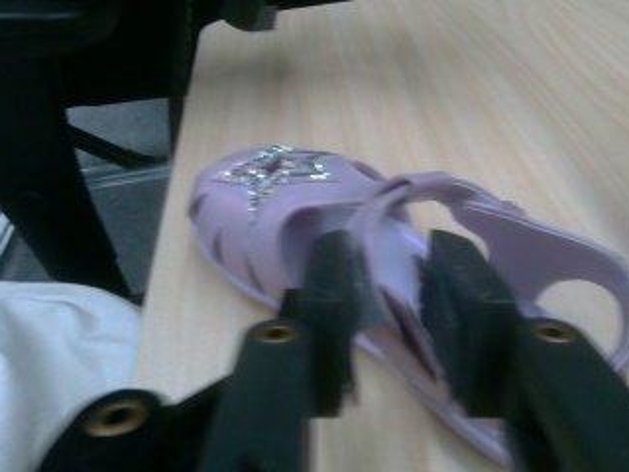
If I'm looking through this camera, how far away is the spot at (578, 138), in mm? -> Approximately 220 mm.
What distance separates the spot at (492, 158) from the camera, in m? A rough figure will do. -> Approximately 0.22 m.
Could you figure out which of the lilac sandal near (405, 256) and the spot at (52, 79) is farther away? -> The spot at (52, 79).
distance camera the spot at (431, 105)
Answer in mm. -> Approximately 257 mm.
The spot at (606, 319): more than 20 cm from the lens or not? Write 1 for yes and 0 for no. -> 0
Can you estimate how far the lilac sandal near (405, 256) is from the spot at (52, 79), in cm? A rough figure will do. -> Approximately 31 cm.
